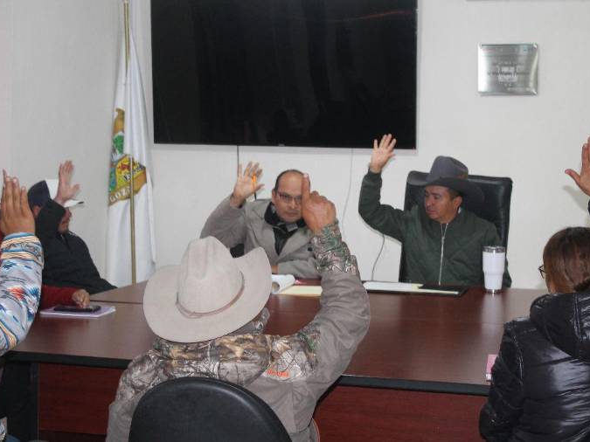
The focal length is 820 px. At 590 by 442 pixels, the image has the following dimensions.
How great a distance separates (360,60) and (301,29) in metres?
0.44

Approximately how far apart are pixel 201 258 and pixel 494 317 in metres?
1.55

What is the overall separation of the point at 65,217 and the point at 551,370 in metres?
2.90

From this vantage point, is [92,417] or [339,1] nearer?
[92,417]

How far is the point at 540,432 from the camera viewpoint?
1.85 m

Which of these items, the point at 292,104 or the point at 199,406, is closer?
the point at 199,406

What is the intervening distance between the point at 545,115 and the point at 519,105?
0.56ft

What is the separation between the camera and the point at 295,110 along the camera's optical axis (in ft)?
17.8

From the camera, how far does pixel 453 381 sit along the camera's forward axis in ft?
7.23

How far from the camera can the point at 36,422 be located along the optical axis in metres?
2.79

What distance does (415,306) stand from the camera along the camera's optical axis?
3.22m

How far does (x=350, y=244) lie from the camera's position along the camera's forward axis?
5.50 m

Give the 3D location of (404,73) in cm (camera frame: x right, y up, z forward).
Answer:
(69, 93, 516)

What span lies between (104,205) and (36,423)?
122 inches

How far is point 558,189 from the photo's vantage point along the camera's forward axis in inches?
200

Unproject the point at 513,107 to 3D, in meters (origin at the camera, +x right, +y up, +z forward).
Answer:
(1.36, 0.71, 5.08)

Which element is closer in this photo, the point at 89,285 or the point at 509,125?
the point at 89,285

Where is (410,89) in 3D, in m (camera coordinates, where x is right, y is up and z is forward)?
(0.73, 0.83, 5.17)

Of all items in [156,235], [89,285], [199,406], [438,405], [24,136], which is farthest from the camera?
[156,235]

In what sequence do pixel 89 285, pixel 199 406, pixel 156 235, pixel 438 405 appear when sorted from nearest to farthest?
pixel 199 406, pixel 438 405, pixel 89 285, pixel 156 235

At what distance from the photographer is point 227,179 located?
5.72 m

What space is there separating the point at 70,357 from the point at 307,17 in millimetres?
3394

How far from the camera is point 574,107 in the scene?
4.98m
